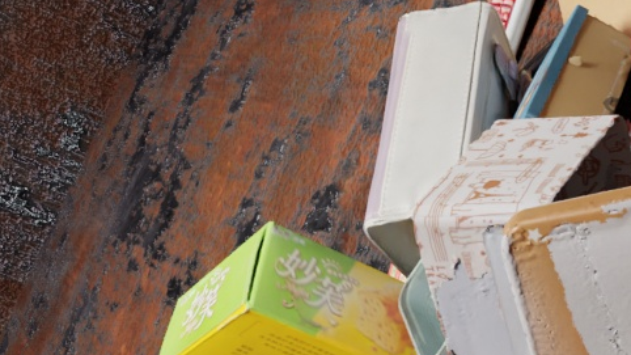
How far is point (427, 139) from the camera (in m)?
0.870
